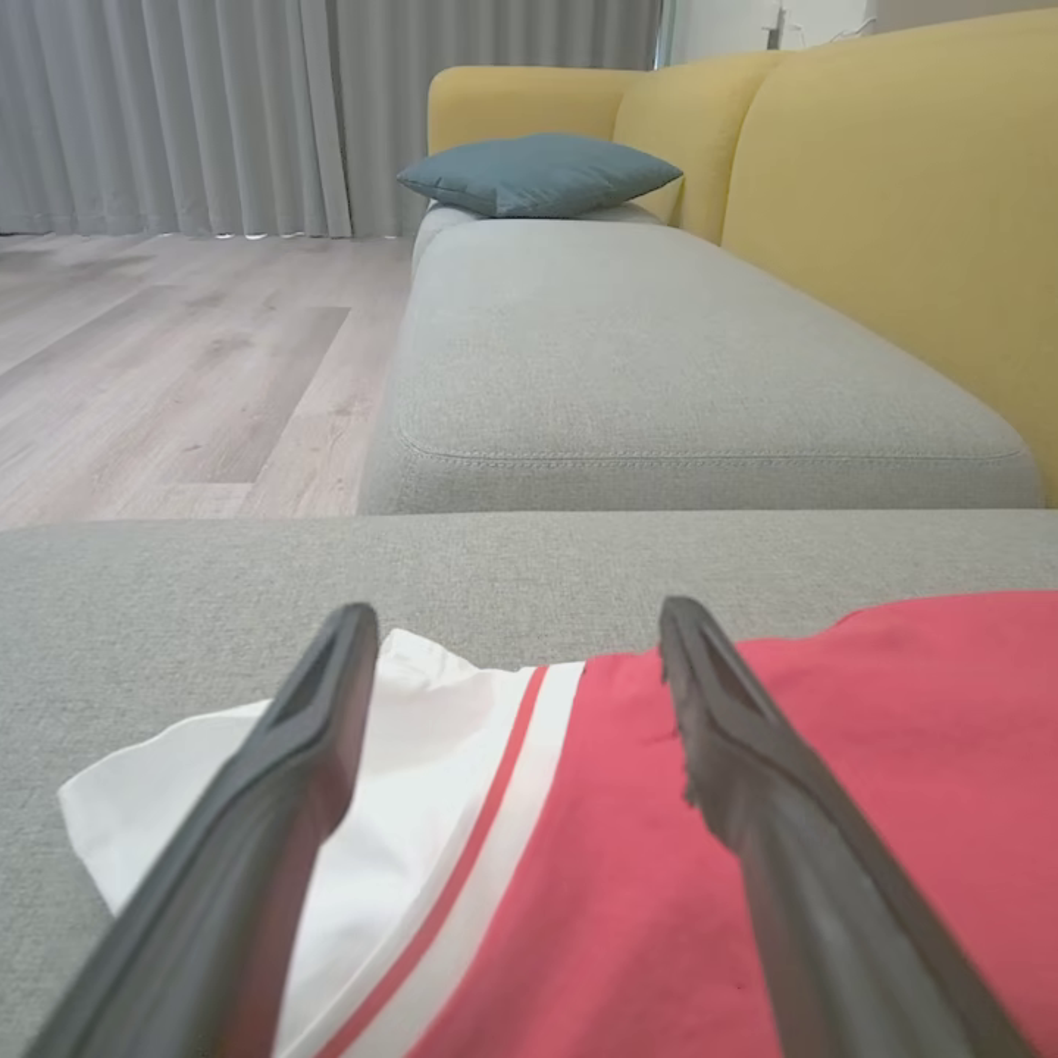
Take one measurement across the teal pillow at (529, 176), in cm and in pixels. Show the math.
Actual size ≈ 64.2 cm
Edge pixels: (398, 176), (678, 176)
Apparent size = 678 - 398 = 280 px
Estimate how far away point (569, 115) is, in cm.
241.5
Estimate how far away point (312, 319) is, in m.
2.10
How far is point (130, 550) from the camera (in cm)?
35.2
